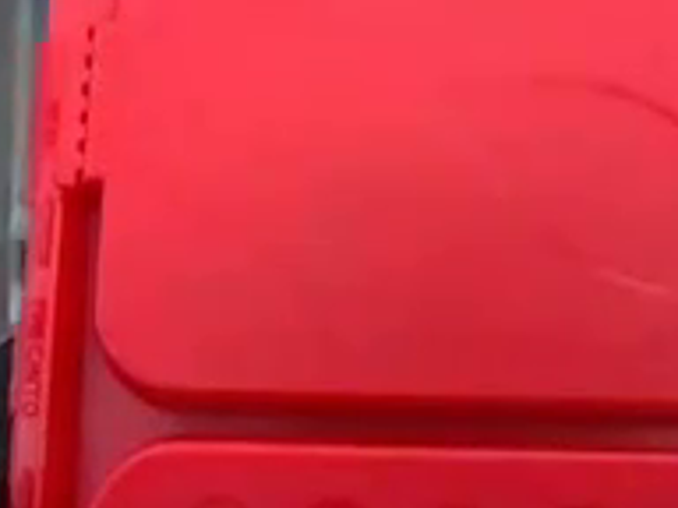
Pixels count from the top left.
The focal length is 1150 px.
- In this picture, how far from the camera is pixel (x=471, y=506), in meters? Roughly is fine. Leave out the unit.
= 0.06
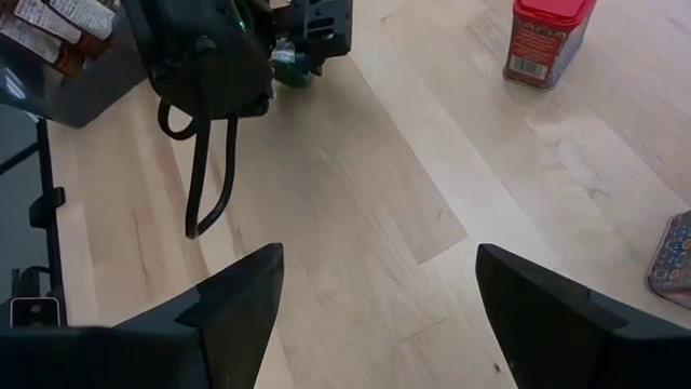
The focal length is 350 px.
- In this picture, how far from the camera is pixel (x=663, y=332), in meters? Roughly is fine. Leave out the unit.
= 0.06
